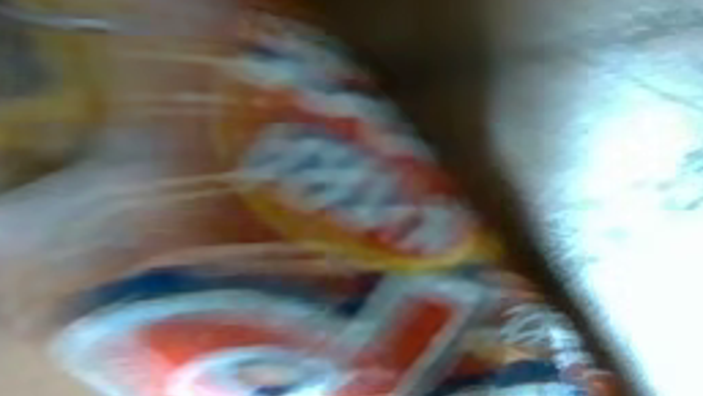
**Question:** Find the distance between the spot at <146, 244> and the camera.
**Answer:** 96 mm

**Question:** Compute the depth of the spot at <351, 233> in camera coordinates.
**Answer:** 95 mm

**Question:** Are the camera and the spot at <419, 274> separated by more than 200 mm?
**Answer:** no

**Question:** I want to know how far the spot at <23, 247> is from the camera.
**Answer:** 98 mm

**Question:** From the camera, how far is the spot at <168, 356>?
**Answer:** 101 mm

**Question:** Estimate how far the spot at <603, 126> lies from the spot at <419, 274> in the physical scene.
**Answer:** 25 mm

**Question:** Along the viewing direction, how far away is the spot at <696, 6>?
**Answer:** 82 mm

